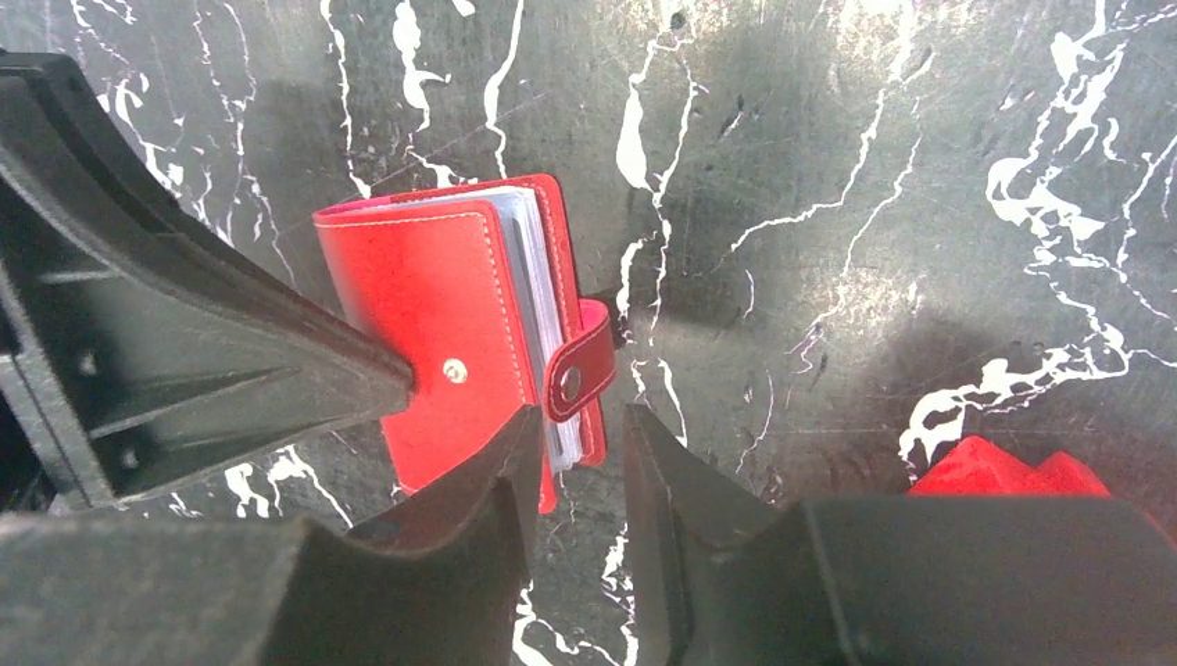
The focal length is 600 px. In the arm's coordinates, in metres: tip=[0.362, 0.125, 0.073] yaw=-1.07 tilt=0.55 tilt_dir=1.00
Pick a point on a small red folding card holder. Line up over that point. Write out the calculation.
Small red folding card holder: pixel (414, 250)
Going straight down, the gripper lands at: (588, 363)
Gap right in the image ≈ -0.052 m
Gap up in the image ≈ 0.031 m
Image right, in the arm's axes = (cos(yaw), sin(yaw)) = (cos(-1.07), sin(-1.07)) = (0.480, -0.877)
Image up, in the arm's axes = (-sin(yaw), cos(yaw)) = (0.877, 0.480)
Move = gap right × image right + gap up × image up = -0.052 × (0.480, -0.877) + 0.031 × (0.877, 0.480) = (0.002, 0.060) m
New position = tip + move = (0.362, 0.125) + (0.002, 0.060) = (0.364, 0.185) m
Length of the move = √(0.002² + 0.060²) = 0.060 m
Lined up to begin with (within 0.02 m)? 0.060 ≥ 0.02, so no
